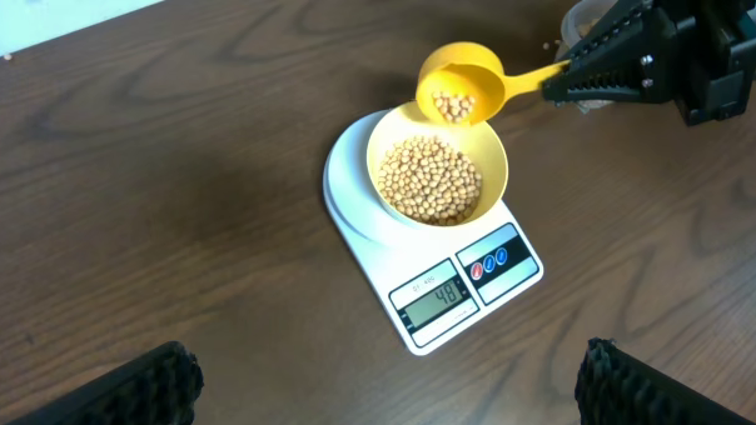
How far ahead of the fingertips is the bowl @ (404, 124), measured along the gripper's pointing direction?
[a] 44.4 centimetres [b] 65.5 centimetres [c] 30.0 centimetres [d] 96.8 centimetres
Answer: c
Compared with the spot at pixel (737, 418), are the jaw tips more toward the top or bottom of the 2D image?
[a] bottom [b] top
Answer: b
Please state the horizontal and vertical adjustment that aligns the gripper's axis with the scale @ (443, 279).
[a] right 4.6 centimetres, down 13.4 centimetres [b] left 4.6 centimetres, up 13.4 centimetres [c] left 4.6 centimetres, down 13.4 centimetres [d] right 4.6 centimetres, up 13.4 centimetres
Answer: a
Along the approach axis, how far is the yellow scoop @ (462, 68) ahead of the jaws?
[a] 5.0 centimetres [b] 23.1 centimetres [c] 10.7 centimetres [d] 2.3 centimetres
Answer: b
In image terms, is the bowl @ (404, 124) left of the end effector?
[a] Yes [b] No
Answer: b
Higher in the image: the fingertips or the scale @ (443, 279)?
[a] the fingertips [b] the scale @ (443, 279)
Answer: b
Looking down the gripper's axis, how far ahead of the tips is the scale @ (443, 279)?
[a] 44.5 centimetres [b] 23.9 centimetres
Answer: b
